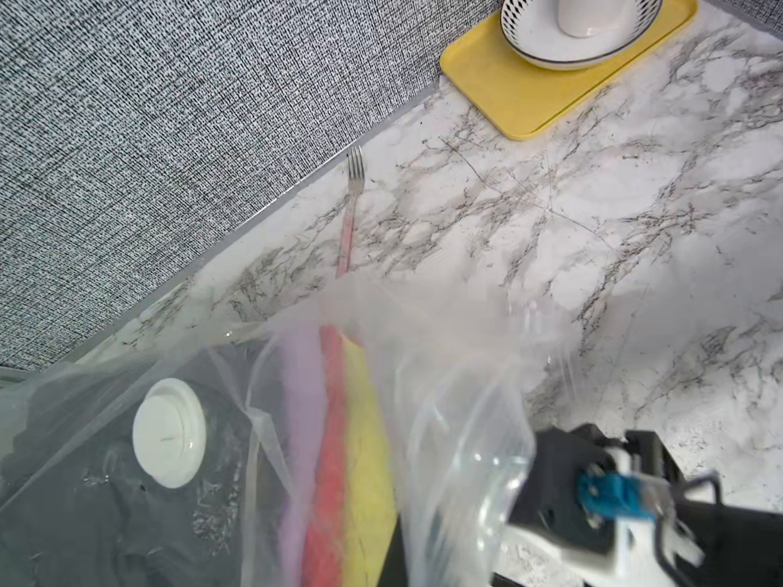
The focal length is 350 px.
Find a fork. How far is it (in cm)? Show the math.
Position in the image: (357, 172)
Edges: (347, 272), (357, 146)
Span in the image = √((357 - 347)² + (272 - 146)²) = 126 px
True span ≈ 18.8 cm
Distance = focal length × true span / span in the image = 350 × 18.8 / 126 = 52.2 cm
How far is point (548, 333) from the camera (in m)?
0.39
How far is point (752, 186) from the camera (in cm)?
39.1
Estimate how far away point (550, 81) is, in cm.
48.2
